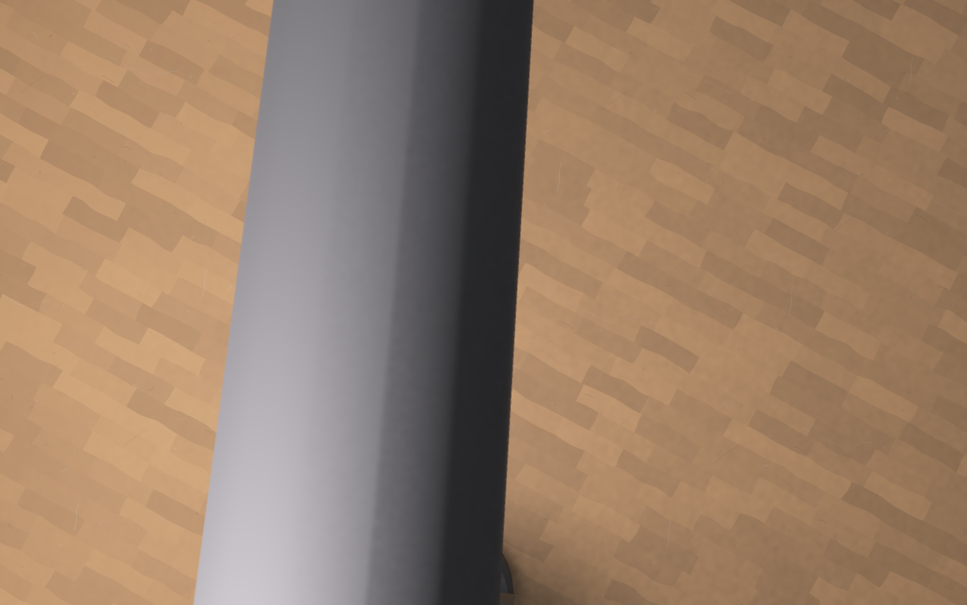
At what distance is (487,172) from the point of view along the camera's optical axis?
0.689ft

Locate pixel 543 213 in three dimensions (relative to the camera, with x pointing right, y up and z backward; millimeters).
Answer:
(42, 62, -761)

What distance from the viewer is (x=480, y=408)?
199 millimetres

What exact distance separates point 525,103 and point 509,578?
1.756ft

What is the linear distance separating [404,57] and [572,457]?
573 millimetres

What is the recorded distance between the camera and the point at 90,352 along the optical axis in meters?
0.76

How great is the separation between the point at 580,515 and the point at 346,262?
0.58 m

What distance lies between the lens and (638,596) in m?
0.75

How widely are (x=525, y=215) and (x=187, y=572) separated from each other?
338mm

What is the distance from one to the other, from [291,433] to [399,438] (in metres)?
0.02

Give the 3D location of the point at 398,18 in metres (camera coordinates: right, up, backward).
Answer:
(-0.016, 0.054, -0.208)

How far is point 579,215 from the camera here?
76.1cm

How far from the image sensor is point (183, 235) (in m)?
0.76

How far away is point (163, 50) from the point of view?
0.77 metres

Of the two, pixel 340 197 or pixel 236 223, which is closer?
pixel 340 197

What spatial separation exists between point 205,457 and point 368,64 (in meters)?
0.59

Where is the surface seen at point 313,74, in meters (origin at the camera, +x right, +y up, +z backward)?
(-0.032, 0.043, -0.208)

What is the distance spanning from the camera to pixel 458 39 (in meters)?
0.21

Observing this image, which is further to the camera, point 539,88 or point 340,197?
point 539,88

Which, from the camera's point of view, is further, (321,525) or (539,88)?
(539,88)

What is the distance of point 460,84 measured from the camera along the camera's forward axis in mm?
209
